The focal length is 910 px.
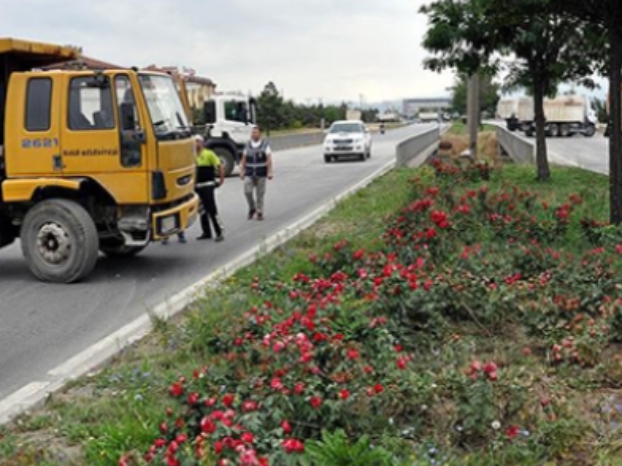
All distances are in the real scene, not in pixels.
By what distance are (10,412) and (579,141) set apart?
153ft

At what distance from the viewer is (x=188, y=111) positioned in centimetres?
1178

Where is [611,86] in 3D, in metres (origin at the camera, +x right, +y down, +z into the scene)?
(3.61, -1.77, 11.15)

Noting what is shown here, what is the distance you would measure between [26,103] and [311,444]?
6.96 meters

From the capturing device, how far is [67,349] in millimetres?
7389

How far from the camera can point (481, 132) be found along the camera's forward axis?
58.3 meters

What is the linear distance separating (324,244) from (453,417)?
636 cm

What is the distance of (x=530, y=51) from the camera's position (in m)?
18.4

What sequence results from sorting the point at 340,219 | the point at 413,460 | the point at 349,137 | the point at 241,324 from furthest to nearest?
1. the point at 349,137
2. the point at 340,219
3. the point at 241,324
4. the point at 413,460

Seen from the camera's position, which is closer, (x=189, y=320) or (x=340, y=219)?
(x=189, y=320)

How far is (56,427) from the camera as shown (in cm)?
520

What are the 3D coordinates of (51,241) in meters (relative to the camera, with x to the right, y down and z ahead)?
(-3.00, 0.10, 10.32)

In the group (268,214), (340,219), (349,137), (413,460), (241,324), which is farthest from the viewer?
(349,137)

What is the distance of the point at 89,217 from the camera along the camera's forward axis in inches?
407

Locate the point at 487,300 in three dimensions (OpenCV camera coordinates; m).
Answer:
(1.35, 0.52, 7.04)

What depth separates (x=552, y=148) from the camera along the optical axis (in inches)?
1643

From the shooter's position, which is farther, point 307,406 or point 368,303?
point 368,303

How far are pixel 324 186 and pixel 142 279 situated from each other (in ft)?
45.0

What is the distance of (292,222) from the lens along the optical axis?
15.5 metres

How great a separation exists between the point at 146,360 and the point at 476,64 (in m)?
13.8

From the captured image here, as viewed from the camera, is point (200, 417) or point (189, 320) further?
point (189, 320)

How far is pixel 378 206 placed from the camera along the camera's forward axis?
15.5 m

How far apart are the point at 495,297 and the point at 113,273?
5.53m
